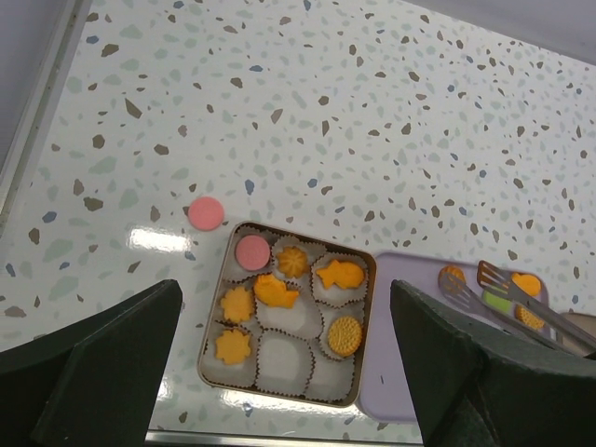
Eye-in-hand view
Q1. Find x, y, z, in cm, such that the pink disc is at the fingertip point plus (x, y, z) along the camera axes x right, y down, z forward.
A1. (-5.6, 0.5, 30.1)

